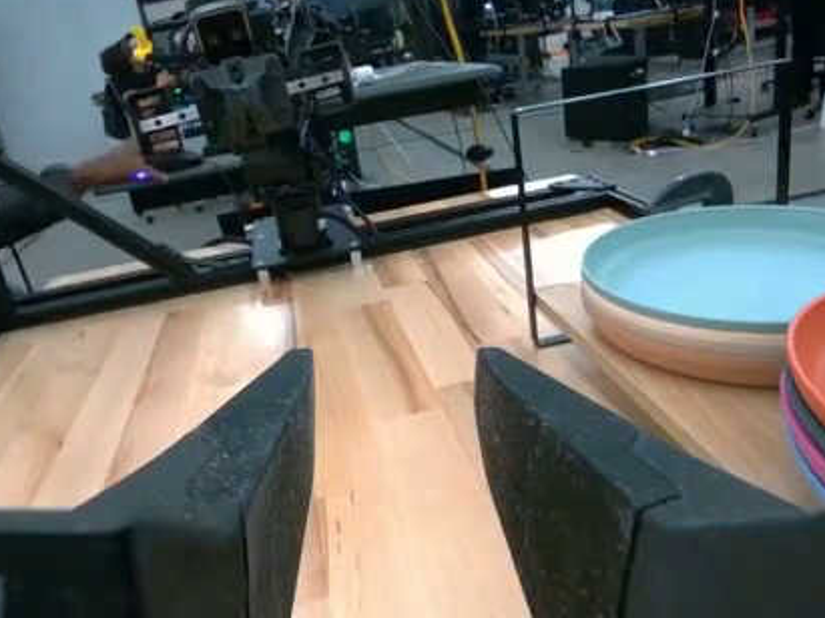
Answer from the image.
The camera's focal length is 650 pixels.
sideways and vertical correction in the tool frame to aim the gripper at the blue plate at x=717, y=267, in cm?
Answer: Right by 23.3 cm; down by 9.5 cm
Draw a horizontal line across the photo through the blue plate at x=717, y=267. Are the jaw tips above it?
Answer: No
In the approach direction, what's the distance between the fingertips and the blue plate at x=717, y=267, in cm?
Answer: 29.4 cm
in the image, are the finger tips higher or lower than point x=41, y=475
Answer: Higher
